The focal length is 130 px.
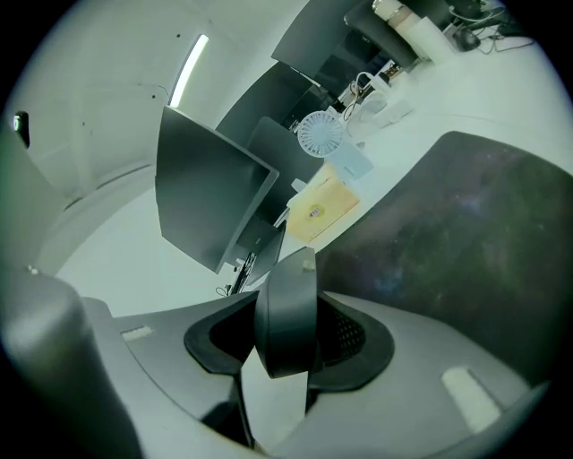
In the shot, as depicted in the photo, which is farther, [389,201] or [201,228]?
[201,228]

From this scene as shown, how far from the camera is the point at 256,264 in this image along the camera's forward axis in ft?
1.542

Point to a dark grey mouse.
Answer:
(466,38)

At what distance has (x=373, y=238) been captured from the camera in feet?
0.411

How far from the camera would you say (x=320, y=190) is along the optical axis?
185mm

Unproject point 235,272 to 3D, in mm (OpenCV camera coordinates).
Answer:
(-364, 321, 886)

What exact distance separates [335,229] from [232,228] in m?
0.270

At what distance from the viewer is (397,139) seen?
160mm

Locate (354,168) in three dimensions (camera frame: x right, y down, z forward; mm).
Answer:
(111, -98, 204)

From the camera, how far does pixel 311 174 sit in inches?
16.62

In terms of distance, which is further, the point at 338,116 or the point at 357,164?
the point at 338,116

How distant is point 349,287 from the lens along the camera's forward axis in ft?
0.395

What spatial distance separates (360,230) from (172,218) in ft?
1.779

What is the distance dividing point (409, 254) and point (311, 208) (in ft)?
0.454

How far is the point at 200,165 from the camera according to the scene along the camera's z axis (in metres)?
0.252

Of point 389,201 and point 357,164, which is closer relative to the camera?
point 389,201

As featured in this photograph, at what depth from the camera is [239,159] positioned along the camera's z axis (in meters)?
0.235
